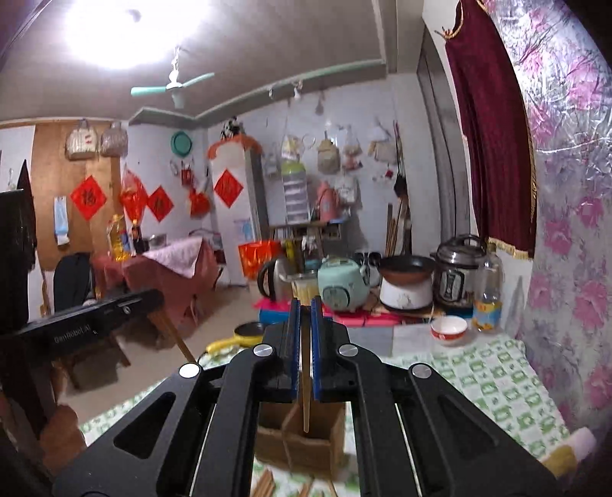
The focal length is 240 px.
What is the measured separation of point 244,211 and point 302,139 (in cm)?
104.0

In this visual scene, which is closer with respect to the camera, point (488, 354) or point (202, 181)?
point (488, 354)

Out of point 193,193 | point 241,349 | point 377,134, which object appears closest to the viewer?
point 241,349

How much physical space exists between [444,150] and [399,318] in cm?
179.7

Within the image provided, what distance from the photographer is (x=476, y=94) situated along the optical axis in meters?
0.64

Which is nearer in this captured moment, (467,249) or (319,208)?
(467,249)

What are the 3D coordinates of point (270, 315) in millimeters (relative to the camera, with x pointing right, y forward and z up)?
(-177, 1105, -344)

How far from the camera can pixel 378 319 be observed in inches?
34.59

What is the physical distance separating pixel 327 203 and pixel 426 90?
155.7 centimetres

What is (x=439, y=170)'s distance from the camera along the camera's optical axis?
6.191 feet

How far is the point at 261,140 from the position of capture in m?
2.63

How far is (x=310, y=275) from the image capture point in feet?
3.46

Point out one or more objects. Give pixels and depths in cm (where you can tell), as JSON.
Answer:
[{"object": "thin wooden stick", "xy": [306, 398]}, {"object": "divided cardboard box", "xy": [302, 440], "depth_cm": 23.9}]

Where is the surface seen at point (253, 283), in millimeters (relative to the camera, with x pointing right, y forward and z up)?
(-505, 2184, -366)

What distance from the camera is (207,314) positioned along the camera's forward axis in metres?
2.13

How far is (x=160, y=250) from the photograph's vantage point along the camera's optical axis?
4.984 feet

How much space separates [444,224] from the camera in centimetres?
196.6

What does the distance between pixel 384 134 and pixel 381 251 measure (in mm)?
1246
